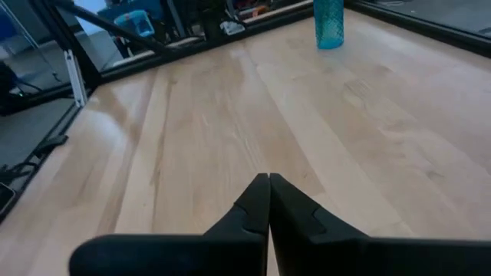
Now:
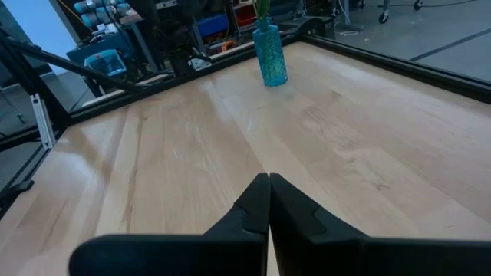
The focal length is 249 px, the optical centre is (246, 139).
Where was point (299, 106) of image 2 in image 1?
[340, 79]
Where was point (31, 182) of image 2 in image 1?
[66, 136]
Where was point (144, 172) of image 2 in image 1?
[172, 136]
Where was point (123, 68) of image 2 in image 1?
[152, 30]
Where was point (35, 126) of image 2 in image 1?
[69, 83]
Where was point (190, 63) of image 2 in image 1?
[222, 26]
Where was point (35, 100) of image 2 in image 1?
[69, 57]
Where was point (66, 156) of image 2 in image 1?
[97, 114]
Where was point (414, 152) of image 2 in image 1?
[477, 140]
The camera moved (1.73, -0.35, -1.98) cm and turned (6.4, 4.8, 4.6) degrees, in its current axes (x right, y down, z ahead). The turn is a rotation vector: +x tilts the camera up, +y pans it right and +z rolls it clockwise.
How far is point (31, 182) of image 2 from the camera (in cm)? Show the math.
Match in image 1: (66, 136)
Lens distortion: small
With the camera's turn undone = (66, 136) rotated by (-6.4, -4.8, -4.6) degrees = (32, 181)
Disparity in x = 32 − 31 = 1 px, too small to triangulate
Depth by eye ≈ 46.9 cm
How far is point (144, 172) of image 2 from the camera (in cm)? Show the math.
Match in image 1: (172, 136)
Lens distortion: small
With the camera's turn undone = (172, 136) rotated by (-6.4, -4.8, -4.6) degrees = (149, 171)
Disparity in x = 149 − 144 = 5 px, too small to triangulate
Depth by eye ≈ 40.4 cm
